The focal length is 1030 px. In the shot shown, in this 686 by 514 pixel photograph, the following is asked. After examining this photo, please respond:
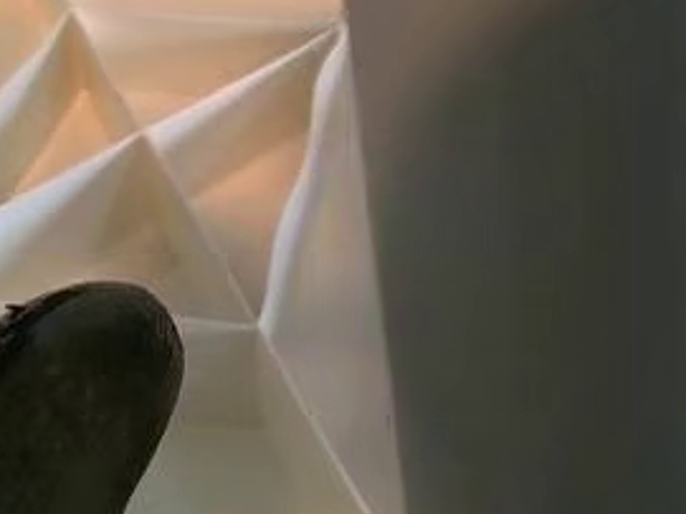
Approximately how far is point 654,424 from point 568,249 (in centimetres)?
1.0

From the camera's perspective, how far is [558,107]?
4.5cm

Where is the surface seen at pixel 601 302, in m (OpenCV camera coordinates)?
(0.012, 0.002, 0.048)

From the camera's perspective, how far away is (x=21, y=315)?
85 mm

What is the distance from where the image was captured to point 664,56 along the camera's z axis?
0.043m

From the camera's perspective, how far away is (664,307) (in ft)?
0.157

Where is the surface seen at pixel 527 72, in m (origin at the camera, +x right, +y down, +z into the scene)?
(0.008, -0.008, 0.044)

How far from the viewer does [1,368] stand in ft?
0.251

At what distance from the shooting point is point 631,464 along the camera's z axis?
2.06 inches

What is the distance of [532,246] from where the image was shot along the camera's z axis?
4.8cm

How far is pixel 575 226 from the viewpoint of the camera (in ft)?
0.154

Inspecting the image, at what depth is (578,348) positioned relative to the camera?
0.164 feet

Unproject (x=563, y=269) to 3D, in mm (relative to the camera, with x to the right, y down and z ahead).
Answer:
(10, 1, 48)
